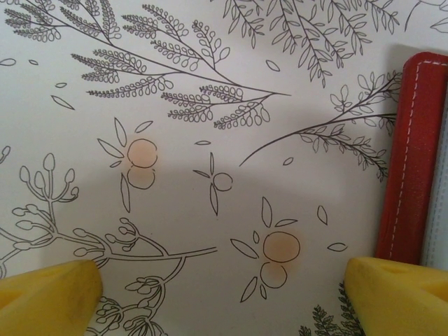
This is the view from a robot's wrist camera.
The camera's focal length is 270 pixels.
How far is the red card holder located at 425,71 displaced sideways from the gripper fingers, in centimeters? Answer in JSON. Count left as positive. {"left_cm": -6.3}
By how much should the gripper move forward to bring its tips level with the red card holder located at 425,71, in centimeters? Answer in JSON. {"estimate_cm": 2.4}
